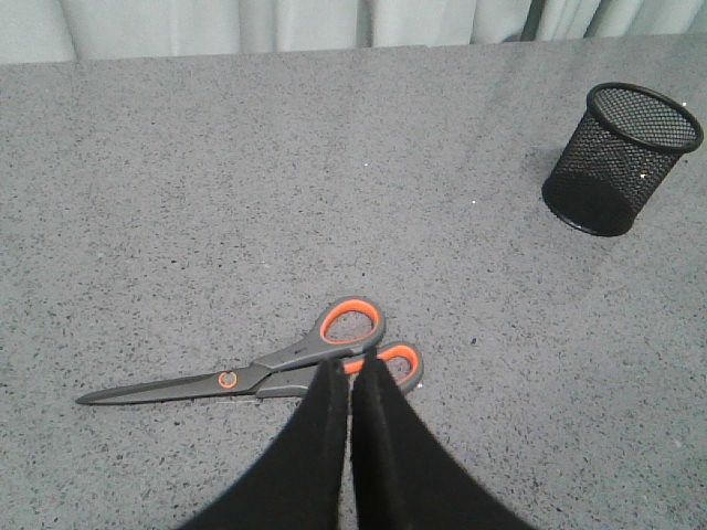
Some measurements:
- the surface at (12, 82)/the surface at (343, 56) farther from lens: The surface at (343, 56).
- range to the surface at (420, 339): 369 mm.
- the surface at (263, 35) vs the surface at (85, 336) nearer: The surface at (85, 336).
- the surface at (202, 353) z distance from camera: 336 mm.
- the surface at (518, 447) depth (from camera): 327 mm.
